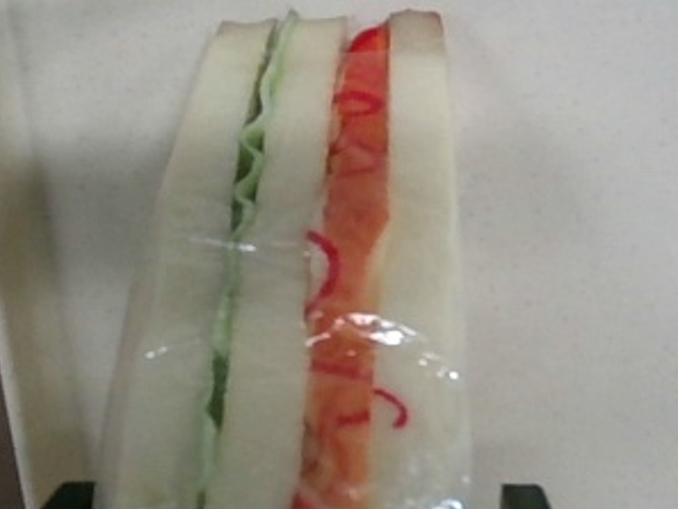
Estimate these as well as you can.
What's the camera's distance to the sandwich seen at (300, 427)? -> 132 mm
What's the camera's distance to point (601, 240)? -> 195 mm
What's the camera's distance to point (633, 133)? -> 189 mm
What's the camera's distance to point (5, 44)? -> 191 mm
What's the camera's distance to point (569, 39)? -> 186 mm
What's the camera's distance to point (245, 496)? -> 127 mm
